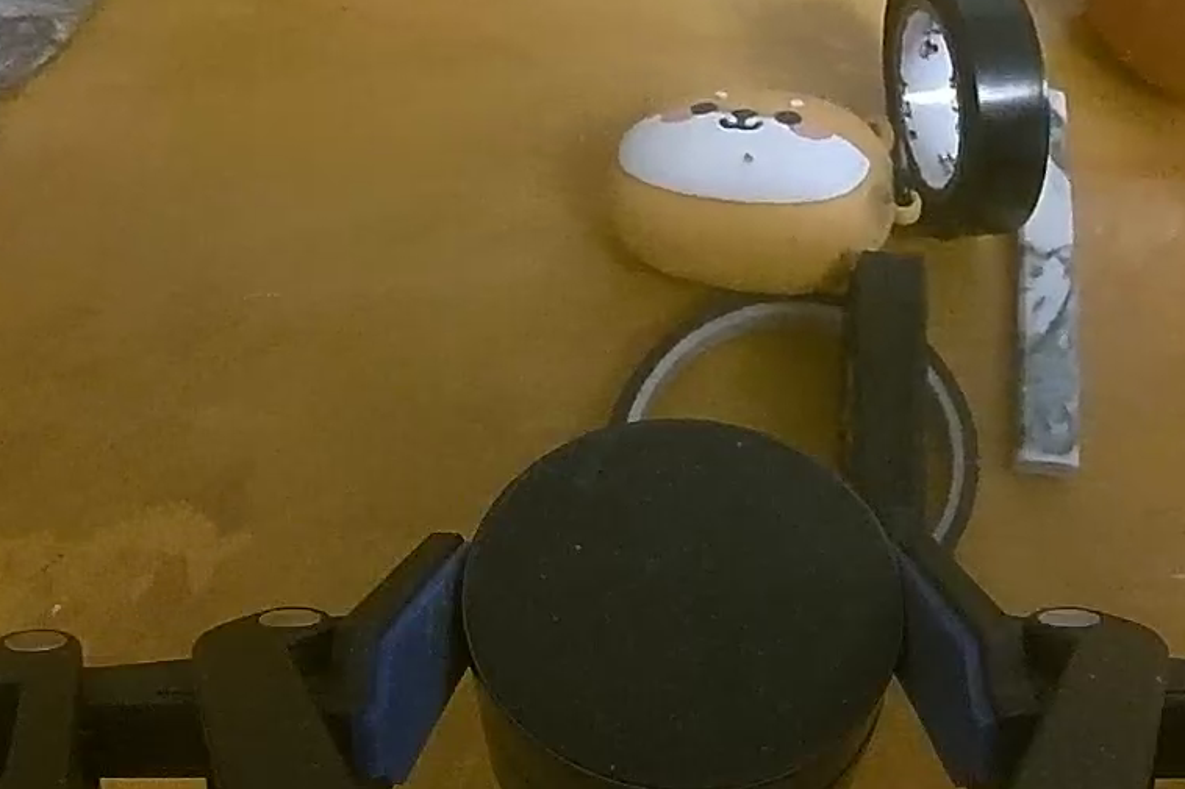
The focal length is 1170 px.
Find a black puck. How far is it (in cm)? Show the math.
Pixel: (679, 605)
Edges: (469, 649), (898, 649)
Size in the image = 898 - 469 = 429 px
True size ≈ 4.6 cm
Depth = focal length × true size / size in the image = 1170 × 4.6 / 429 = 12.5 cm
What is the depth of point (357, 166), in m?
0.32
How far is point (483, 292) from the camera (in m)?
0.30
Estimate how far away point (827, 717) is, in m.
0.11
